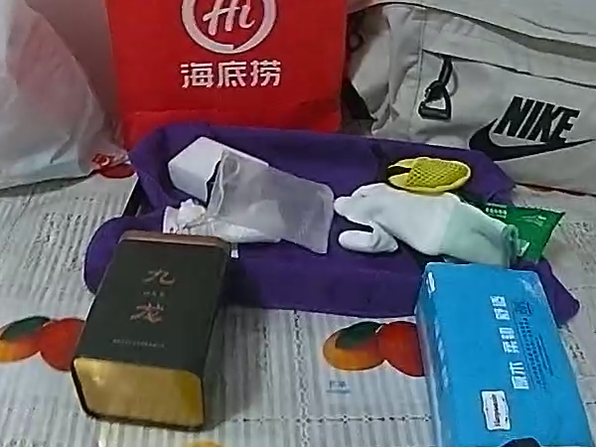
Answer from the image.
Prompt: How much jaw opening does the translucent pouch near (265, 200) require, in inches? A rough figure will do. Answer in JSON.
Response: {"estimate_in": 4}

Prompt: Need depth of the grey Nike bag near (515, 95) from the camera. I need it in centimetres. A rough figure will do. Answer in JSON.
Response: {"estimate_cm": 54}

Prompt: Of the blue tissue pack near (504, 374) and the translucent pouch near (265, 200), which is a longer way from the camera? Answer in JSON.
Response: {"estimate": "translucent pouch"}

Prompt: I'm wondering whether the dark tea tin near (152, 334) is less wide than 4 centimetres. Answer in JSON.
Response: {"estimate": false}

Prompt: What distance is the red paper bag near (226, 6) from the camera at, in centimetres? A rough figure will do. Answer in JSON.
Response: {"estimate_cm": 53}

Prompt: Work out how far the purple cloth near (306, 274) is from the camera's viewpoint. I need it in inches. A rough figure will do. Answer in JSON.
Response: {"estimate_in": 17}

